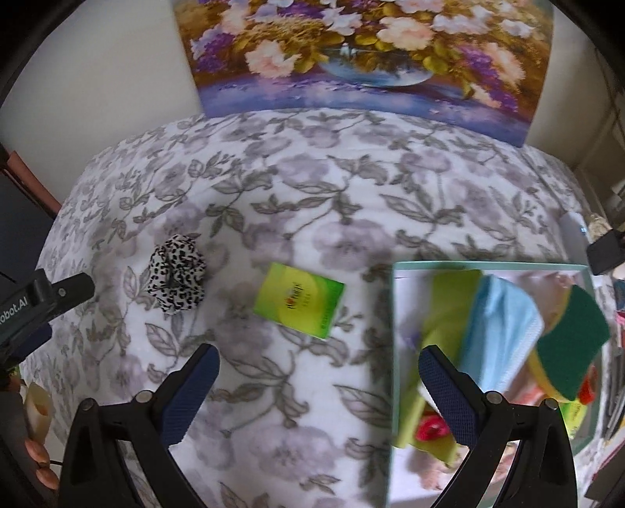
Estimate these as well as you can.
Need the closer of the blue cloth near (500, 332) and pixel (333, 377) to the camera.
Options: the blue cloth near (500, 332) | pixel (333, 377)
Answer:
the blue cloth near (500, 332)
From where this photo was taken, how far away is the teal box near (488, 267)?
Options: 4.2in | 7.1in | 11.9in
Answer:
7.1in
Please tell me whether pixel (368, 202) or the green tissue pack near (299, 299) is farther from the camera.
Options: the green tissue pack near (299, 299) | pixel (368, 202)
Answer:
pixel (368, 202)
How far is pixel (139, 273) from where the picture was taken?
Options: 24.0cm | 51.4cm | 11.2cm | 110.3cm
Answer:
24.0cm
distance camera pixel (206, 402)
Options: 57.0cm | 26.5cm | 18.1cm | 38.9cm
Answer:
18.1cm
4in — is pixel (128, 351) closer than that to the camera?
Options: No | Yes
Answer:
No
